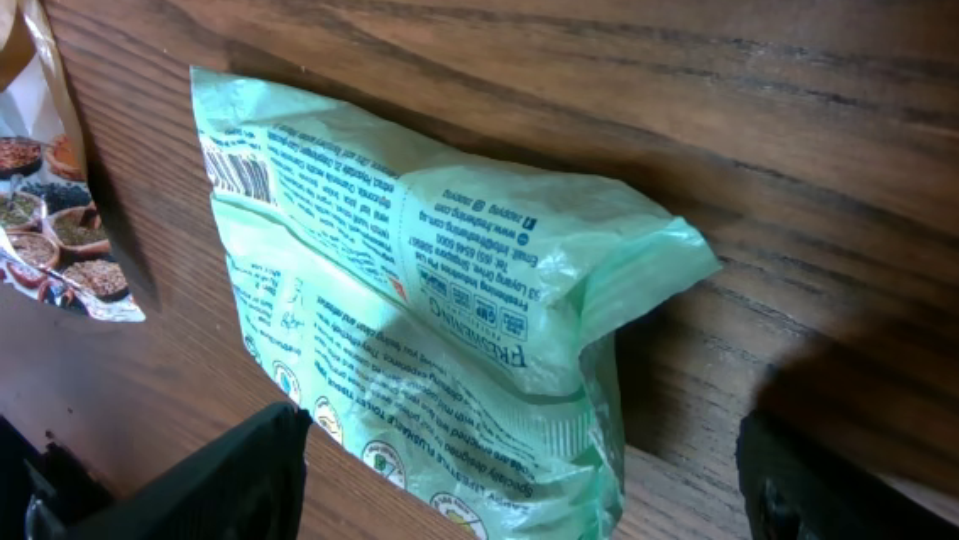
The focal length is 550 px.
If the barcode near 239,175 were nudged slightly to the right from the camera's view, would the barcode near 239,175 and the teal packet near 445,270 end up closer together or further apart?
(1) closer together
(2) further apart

1

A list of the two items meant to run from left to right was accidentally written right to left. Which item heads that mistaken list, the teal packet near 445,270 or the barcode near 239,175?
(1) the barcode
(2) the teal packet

2

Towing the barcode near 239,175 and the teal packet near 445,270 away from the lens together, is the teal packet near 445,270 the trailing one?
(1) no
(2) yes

2

